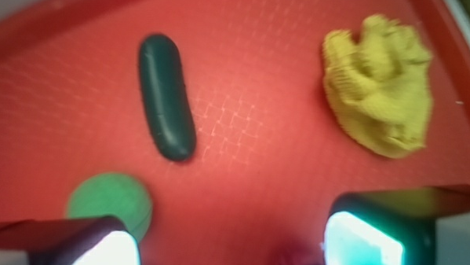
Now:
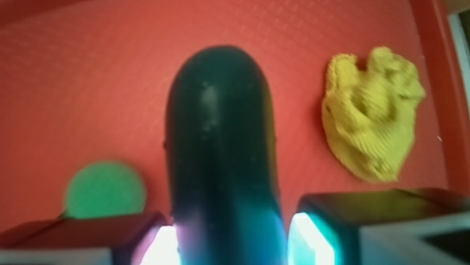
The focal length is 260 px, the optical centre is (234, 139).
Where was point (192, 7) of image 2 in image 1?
[178, 14]
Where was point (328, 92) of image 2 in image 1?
[327, 69]
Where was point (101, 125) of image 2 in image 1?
[103, 140]
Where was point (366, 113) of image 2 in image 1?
[370, 75]
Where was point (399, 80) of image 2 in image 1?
[399, 43]
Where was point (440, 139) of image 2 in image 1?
[460, 103]
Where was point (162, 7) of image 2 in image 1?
[149, 19]
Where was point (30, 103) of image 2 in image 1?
[32, 129]
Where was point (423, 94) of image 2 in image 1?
[429, 57]
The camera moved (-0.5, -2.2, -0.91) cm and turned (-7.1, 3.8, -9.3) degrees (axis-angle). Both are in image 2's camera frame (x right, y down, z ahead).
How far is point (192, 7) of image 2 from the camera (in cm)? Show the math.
Same point in image 1: (178, 14)
Lens distortion: small
Corrected for the turn = (178, 14) rotated by (7.1, -3.8, 9.3) degrees = (181, -40)
Disparity in y = -40 - 7 = -47 px
Pixels from centre = -40 - 139 = -179 px
Depth = (focal length * move down - pixels from centre * move ahead) / disparity = (260 * (-2.2) - (-179) * (-0.91)) / (-47) = (-572 - 162.89) / (-47) = -734.89 / (-47) = 15.6 cm
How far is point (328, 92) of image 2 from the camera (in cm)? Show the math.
Same point in image 1: (327, 69)
Lens distortion: small
Corrected for the turn = (327, 69) rotated by (7.1, -3.8, 9.3) degrees = (324, 50)
Disparity in y = 50 - 92 = -42 px
Pixels from centre = 50 - 139 = -89 px
Depth = (focal length * move down - pixels from centre * move ahead) / disparity = (260 * (-2.2) - (-89) * (-0.91)) / (-42) = (-572 - 80.99) / (-42) = -652.99 / (-42) = 15.5 cm
